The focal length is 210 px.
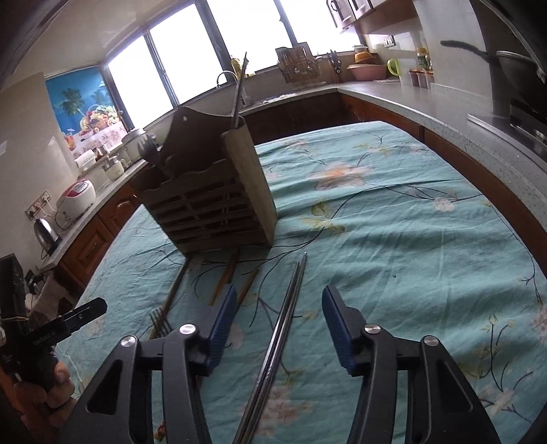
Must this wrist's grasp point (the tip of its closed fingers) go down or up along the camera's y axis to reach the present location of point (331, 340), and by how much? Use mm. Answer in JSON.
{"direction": "down", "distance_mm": 46}

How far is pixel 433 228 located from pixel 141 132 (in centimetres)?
218.7

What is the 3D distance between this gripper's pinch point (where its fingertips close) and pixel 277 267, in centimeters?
9.0

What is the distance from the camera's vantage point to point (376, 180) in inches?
10.78

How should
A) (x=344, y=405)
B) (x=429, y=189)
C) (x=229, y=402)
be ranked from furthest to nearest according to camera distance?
(x=429, y=189)
(x=229, y=402)
(x=344, y=405)

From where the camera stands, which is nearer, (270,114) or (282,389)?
(282,389)

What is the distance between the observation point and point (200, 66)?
1.439 m

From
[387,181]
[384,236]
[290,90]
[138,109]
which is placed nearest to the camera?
[384,236]

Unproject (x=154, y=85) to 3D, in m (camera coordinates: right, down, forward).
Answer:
(-1.300, -1.558, 1.503)

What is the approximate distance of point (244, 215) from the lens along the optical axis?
0.717 ft

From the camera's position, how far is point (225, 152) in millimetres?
170

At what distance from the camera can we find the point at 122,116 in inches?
64.12

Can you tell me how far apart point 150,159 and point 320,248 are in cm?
24.8

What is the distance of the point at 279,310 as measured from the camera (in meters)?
0.179

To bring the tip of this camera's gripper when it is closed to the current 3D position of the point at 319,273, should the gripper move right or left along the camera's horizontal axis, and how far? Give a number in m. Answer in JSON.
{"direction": "right", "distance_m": 0.038}

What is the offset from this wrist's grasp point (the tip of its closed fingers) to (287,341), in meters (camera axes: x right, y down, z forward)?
(0.007, 0.050, 0.026)

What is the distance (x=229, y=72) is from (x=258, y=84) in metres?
0.280

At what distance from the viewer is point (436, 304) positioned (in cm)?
12.7

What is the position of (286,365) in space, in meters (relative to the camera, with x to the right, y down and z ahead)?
(0.006, 0.101, 0.140)

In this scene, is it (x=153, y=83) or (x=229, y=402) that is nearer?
(x=229, y=402)

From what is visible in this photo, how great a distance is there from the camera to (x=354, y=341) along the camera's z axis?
0.070 metres

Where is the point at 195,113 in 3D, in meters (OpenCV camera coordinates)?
(-0.097, -0.142, 0.205)

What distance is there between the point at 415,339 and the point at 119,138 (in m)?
2.622

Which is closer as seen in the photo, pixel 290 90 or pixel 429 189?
pixel 429 189

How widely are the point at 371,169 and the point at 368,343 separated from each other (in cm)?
29.6

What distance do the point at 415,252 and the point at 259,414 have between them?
0.196 metres

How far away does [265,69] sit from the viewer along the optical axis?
1395 millimetres
